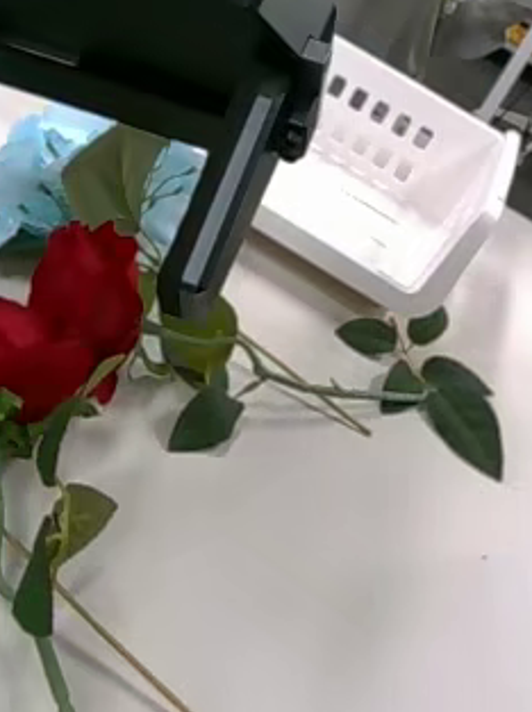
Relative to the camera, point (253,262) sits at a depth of 0.675 metres.
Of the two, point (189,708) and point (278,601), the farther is point (278,601).
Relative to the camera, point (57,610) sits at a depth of 0.391 metres.
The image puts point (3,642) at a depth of 0.370 metres.
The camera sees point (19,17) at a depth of 0.221 metres.
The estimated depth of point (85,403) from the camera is 0.436 metres.
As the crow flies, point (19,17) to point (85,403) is 0.241 metres.
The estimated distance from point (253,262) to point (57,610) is 0.343 metres.
